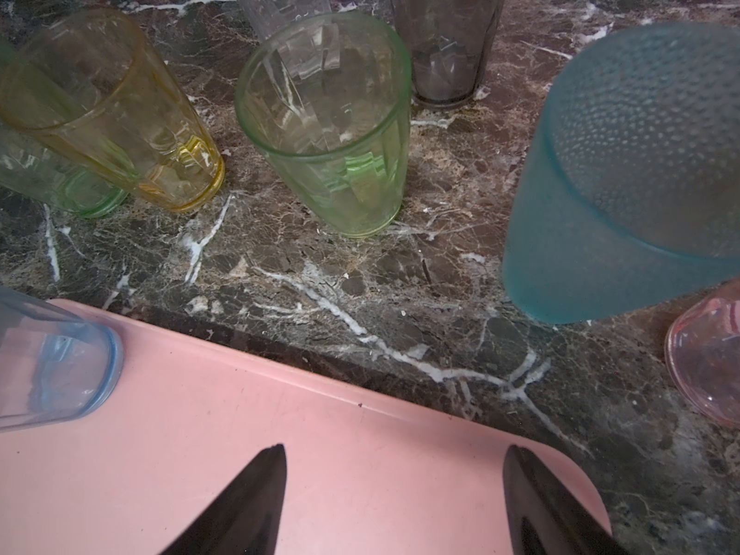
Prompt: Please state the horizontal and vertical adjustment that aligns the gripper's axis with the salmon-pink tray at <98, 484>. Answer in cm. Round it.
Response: left: 18 cm, down: 10 cm

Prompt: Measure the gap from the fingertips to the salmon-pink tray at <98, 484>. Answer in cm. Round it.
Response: 21 cm

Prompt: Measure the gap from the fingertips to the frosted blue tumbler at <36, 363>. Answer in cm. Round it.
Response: 19 cm

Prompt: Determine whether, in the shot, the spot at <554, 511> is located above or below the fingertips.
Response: below

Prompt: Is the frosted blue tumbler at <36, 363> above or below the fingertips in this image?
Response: above

